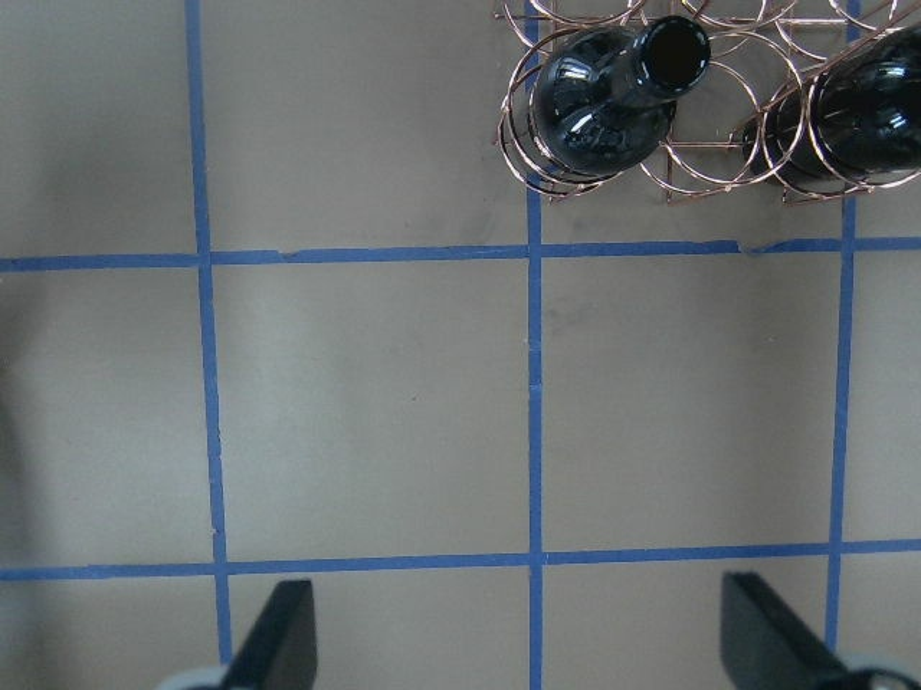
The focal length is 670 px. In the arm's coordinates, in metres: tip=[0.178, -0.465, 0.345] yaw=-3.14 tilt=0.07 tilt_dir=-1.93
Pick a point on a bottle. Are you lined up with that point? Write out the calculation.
Bottle: at (609, 86)
Going straight down, the gripper lands at: (469, 401)
Offset right in the image ≈ 0.058 m
Offset up in the image ≈ 0.164 m
Image right, in the arm's axes = (cos(yaw), sin(yaw)) = (cos(-3.14), sin(-3.14)) = (-1.000, -0.002)
Image up, in the arm's axes = (-sin(yaw), cos(yaw)) = (0.002, -1.000)
Move = offset right * image right + offset up * image up = 0.058 * (-1.000, -0.002) + 0.164 * (0.002, -1.000) = (-0.058, -0.164) m
Target = tip + move = (0.178, -0.465) + (-0.058, -0.164) = (0.120, -0.629) m
Distance to move = sqrt((-0.058)^2 + (-0.164)^2) = 0.174 m
Lined up (within 0.02 m)? 0.174 >= 0.02, so no
